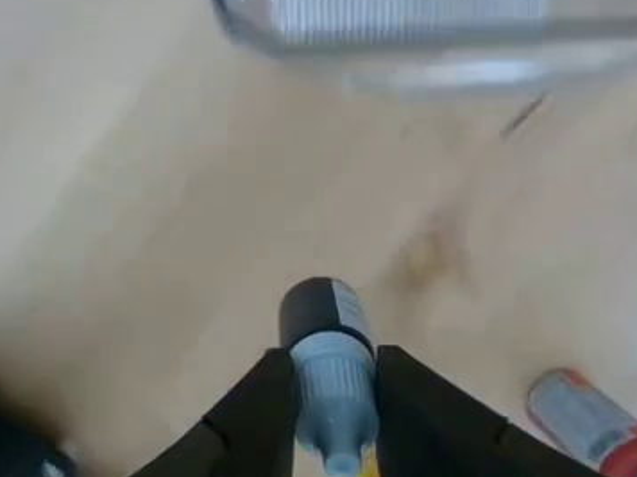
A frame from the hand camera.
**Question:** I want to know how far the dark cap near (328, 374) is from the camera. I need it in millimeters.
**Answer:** 98 mm

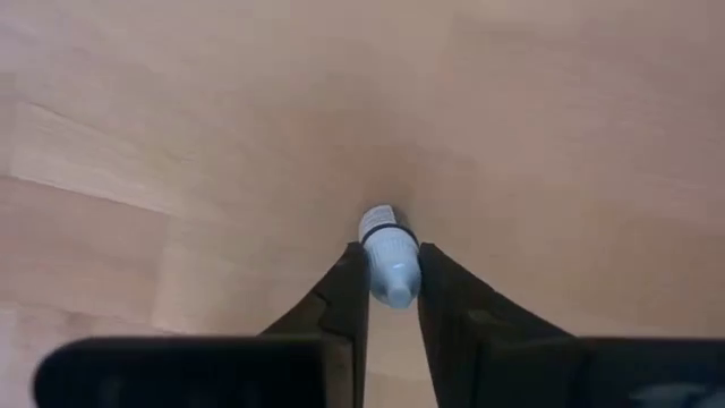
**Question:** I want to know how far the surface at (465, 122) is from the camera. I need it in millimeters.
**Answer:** 129 mm

